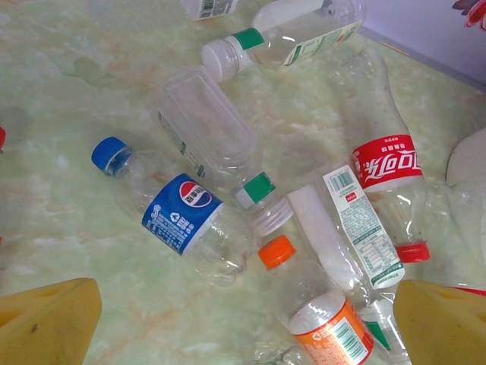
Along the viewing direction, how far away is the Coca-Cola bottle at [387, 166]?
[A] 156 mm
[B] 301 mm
B
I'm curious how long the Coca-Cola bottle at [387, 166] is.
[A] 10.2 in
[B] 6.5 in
A
